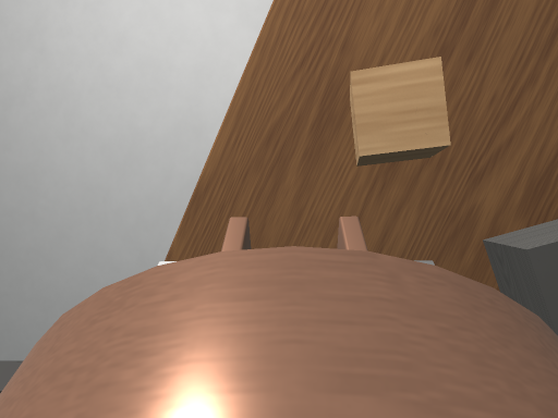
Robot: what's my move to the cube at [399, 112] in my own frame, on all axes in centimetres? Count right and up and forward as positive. [5.7, 0.4, 10.9]
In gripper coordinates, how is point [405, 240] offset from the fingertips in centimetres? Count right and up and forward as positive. [7.5, -8.0, 10.9]
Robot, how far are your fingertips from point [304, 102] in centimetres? 16.7
